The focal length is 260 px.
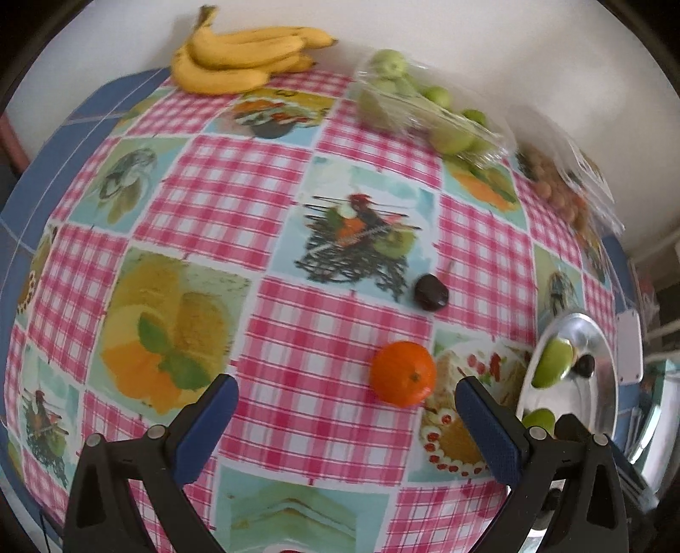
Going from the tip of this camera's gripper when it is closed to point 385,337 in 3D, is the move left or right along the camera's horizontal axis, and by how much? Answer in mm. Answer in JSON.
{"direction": "right", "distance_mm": 28}

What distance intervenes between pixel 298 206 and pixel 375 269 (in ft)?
0.253

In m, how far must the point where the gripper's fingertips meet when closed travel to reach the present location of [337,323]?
0.046

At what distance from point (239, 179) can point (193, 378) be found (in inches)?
6.25

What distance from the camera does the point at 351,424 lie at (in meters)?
0.155

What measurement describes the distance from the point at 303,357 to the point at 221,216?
123mm

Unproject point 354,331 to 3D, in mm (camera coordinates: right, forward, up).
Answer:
(7, 174, -21)

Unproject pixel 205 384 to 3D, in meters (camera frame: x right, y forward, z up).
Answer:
(-0.089, 0.144, -0.055)

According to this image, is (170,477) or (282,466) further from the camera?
(282,466)

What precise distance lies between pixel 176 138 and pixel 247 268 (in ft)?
0.605

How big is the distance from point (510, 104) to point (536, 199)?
156 millimetres

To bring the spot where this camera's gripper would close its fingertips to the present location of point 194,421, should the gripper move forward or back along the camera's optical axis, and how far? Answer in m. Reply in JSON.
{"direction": "back", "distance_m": 0.061}

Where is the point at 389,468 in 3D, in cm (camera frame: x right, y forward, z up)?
(3.1, 15.0, -11.6)

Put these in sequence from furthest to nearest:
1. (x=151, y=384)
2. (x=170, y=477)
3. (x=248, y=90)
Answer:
(x=248, y=90), (x=151, y=384), (x=170, y=477)

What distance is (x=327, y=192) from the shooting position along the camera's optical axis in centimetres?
20.1

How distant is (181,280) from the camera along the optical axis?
0.522ft

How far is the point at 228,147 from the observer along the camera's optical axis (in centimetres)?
19.8

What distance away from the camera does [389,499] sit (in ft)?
0.467

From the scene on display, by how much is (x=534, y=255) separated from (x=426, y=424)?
0.218 meters

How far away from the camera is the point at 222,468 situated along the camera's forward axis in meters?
0.129

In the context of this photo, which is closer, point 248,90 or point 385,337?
point 385,337

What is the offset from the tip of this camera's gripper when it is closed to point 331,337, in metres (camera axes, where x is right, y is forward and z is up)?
(-0.008, 0.039, 0.010)

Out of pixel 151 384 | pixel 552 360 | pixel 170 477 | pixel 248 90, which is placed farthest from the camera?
pixel 248 90

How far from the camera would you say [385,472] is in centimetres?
14.9

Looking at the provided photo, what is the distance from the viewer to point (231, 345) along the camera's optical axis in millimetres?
156

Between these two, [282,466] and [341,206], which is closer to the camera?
[282,466]

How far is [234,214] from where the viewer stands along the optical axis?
0.181 meters
